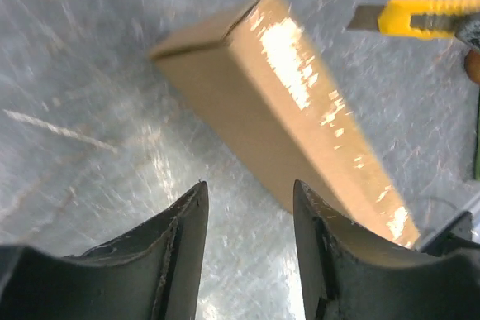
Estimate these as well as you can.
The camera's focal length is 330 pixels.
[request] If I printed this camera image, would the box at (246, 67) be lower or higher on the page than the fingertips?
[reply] higher
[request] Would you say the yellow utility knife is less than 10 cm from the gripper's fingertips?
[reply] no
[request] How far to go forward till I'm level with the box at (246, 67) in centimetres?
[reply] roughly 3.7 cm
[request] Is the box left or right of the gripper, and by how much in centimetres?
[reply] 0.1 cm left
